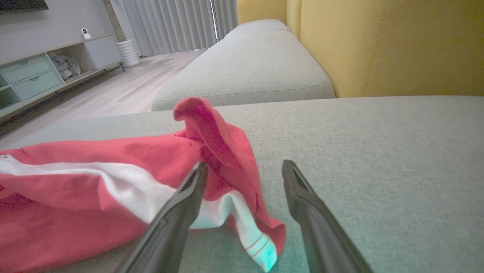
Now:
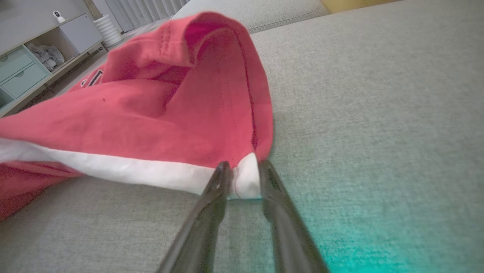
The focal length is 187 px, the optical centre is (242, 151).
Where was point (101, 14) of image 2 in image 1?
[125, 38]
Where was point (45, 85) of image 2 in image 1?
[56, 92]
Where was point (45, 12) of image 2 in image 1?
[74, 27]
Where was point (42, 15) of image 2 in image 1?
[70, 29]
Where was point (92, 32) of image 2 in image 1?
[114, 52]
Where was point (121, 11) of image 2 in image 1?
[144, 38]
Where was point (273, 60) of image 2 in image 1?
[285, 149]
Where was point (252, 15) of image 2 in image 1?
[266, 79]
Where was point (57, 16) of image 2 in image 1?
[84, 32]
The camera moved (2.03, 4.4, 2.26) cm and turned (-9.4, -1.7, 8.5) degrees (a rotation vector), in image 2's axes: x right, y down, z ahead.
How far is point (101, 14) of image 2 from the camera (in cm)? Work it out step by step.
In image 1: (125, 38)
Lens distortion: too large to triangulate
Estimated depth ≈ 270.5 cm
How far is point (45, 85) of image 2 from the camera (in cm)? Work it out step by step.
In image 1: (56, 92)
Lens distortion: too large to triangulate
Estimated depth ≈ 181.5 cm
